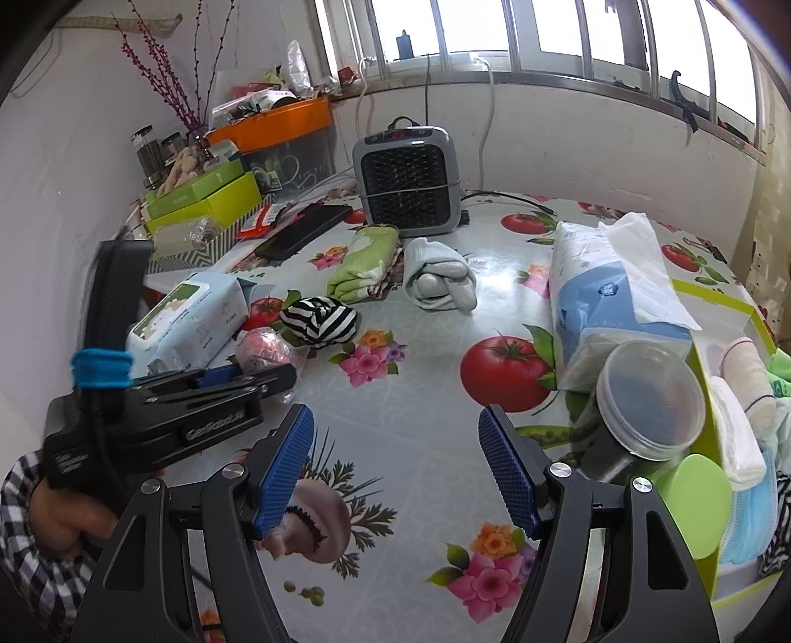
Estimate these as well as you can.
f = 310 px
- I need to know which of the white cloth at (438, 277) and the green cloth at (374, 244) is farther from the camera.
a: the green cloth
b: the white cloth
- a: the green cloth
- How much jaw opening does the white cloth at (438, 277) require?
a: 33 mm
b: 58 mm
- b: 58 mm
